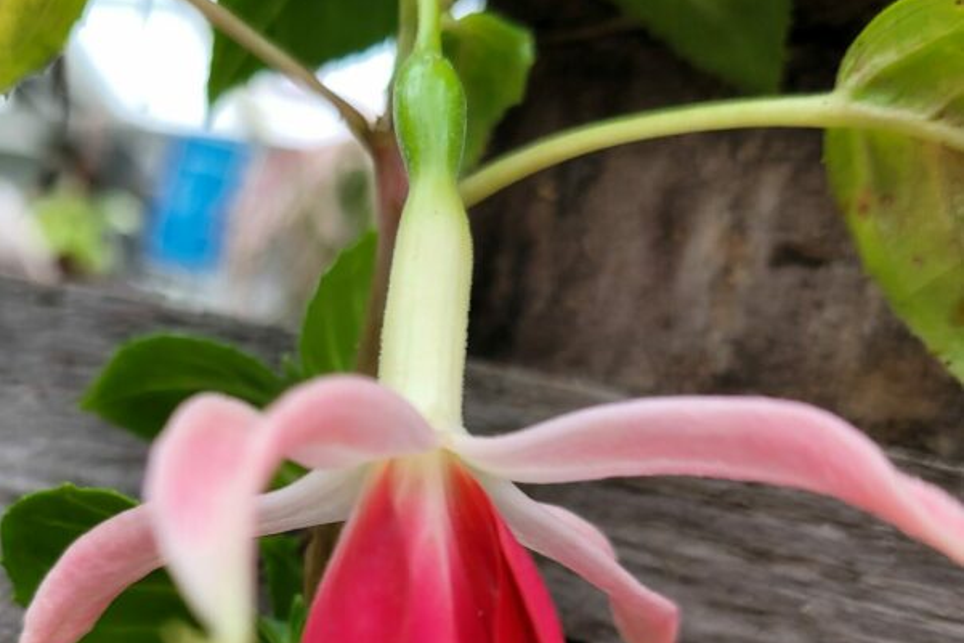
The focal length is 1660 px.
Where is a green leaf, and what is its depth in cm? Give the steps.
Location: (174, 380)
Edge pixels: (82, 396), (268, 368)
Span in pixels = √((268 − 82)² + (396 − 368)²) = 188 px
Actual span ≈ 1.9 cm
Distance from the camera = focal length × actual span / span in pixels = 1660 × 1.9 / 188 = 16.8 cm
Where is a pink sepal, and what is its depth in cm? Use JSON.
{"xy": [592, 566], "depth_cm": 12.7}
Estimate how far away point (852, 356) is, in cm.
17.7
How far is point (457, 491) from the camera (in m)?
0.119
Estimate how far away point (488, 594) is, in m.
0.117
